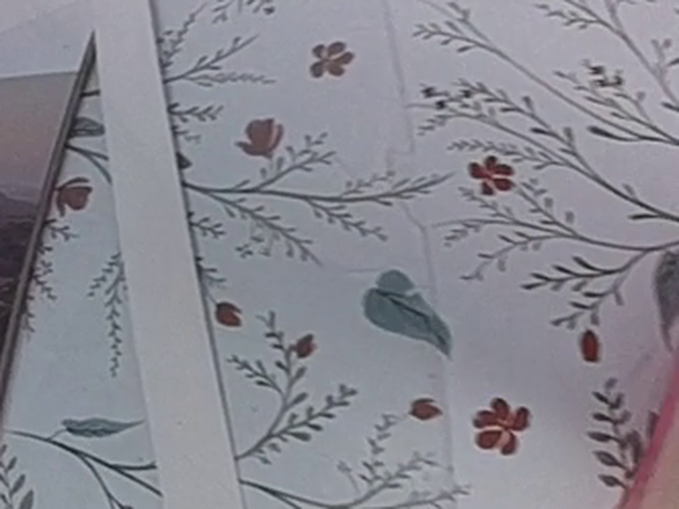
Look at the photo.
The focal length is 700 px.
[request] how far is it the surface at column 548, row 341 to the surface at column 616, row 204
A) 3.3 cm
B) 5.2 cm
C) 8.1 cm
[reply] B
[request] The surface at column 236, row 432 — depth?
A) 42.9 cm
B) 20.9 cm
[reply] B
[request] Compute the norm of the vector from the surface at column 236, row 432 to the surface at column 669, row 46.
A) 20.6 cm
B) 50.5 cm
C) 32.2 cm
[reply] A
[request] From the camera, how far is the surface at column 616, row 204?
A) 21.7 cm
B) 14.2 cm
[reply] A
